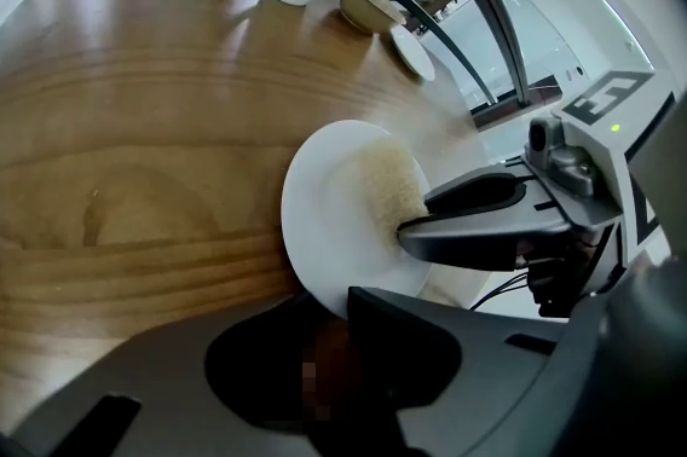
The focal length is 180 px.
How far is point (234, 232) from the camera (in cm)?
9.1
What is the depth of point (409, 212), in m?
0.124
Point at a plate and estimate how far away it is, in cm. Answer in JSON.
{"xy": [325, 214], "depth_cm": 11.8}
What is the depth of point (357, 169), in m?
0.132
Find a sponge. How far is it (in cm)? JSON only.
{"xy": [385, 184], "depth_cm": 12.9}
